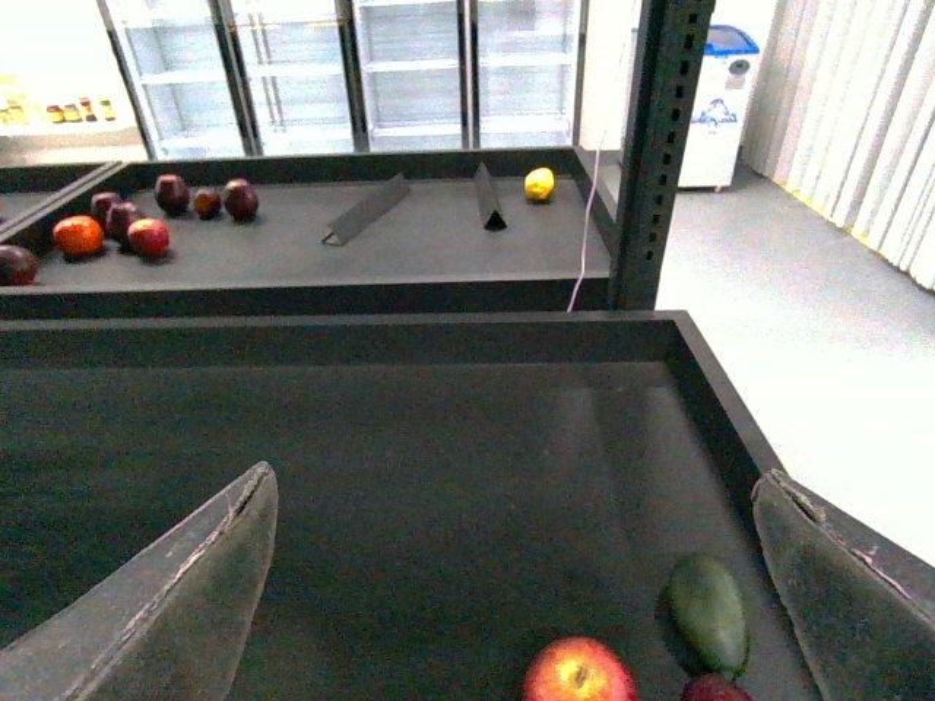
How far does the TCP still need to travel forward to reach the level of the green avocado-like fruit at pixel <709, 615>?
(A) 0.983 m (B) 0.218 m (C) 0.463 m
(B) 0.218 m
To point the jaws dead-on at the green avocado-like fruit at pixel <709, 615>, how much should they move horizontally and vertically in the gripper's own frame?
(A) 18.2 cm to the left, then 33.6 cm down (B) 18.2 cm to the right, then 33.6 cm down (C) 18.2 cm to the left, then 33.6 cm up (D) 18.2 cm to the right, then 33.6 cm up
(B) 18.2 cm to the right, then 33.6 cm down
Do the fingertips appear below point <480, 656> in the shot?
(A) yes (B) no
(B) no
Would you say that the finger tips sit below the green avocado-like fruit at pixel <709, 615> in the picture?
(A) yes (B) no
(B) no
